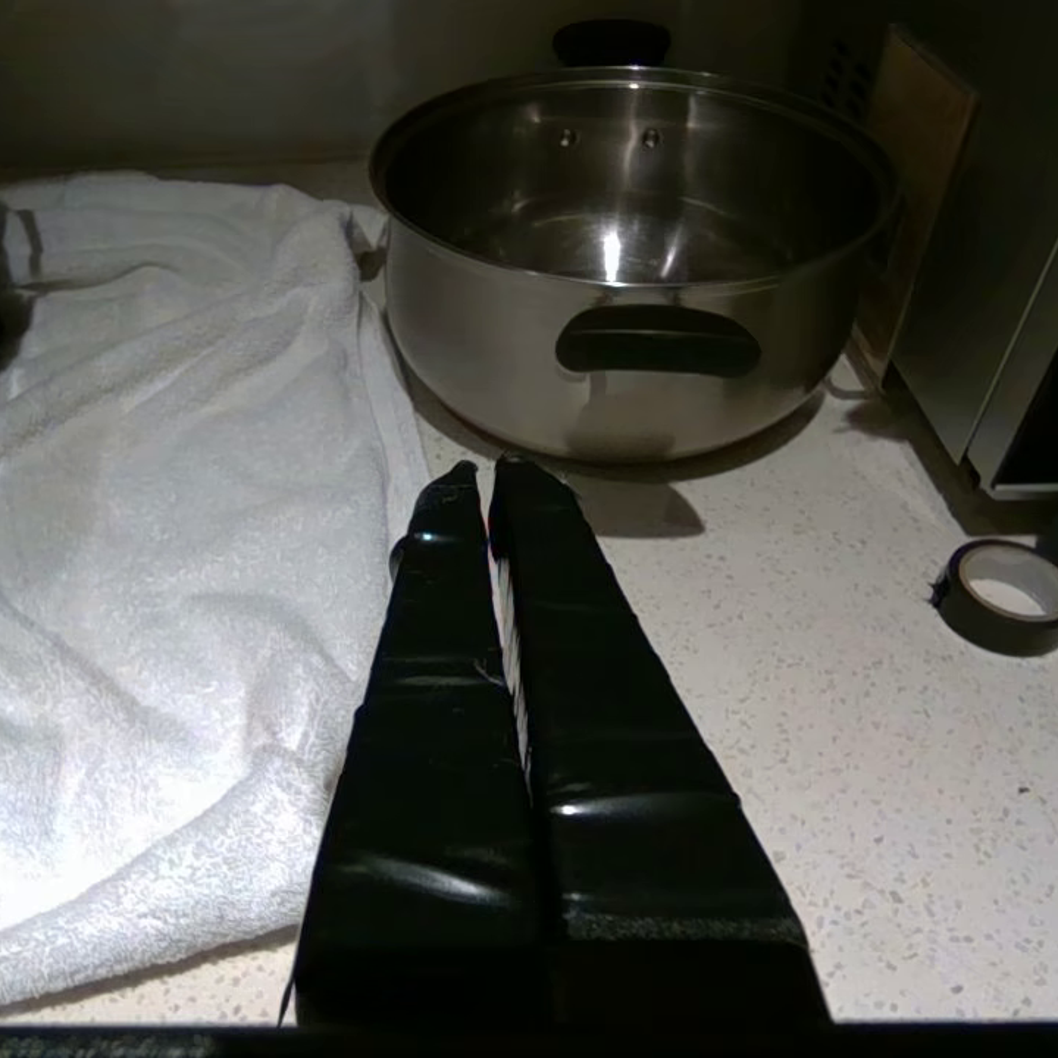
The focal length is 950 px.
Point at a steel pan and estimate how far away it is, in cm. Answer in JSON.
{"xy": [631, 250], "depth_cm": 56.1}
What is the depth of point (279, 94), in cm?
64.5
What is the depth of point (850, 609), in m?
0.407
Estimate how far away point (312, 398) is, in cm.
51.0
